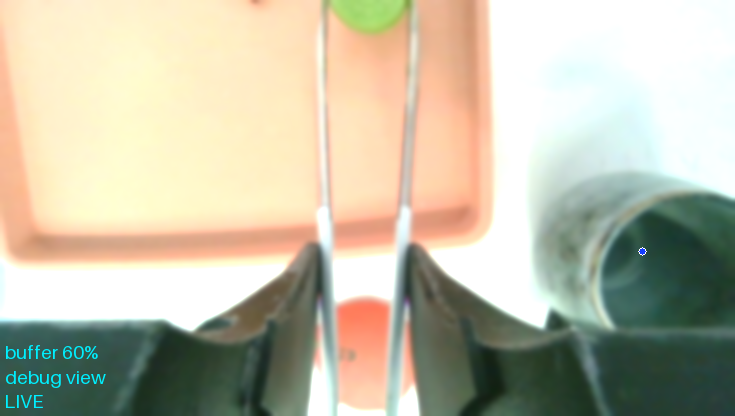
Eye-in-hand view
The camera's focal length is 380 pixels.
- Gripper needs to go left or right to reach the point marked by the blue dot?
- right
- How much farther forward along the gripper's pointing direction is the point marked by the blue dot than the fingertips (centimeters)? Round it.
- 4 cm
